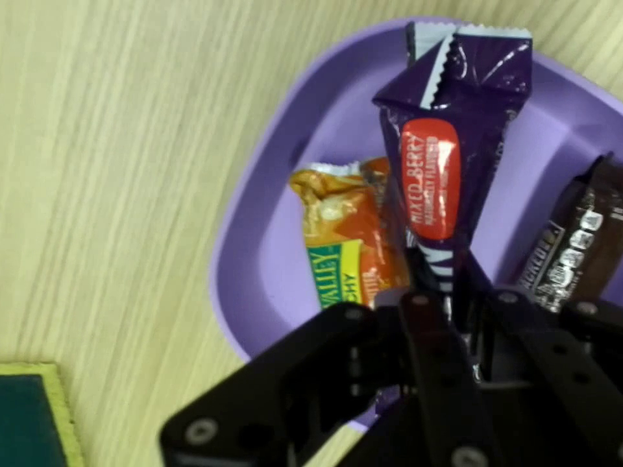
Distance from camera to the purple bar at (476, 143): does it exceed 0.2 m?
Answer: No
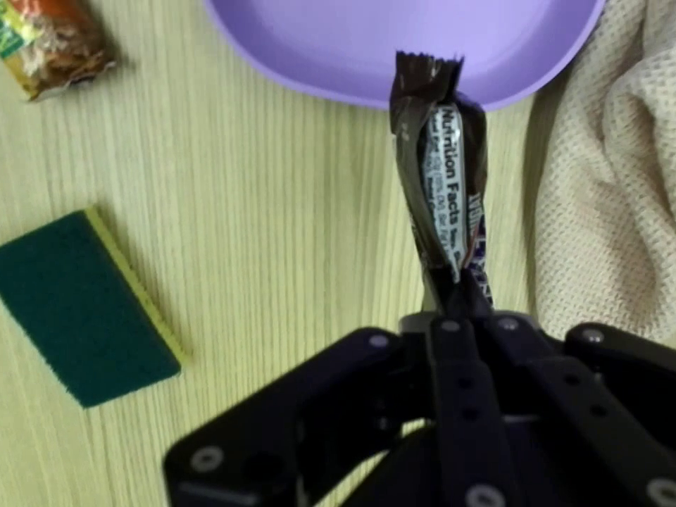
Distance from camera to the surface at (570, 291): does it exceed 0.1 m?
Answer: Yes
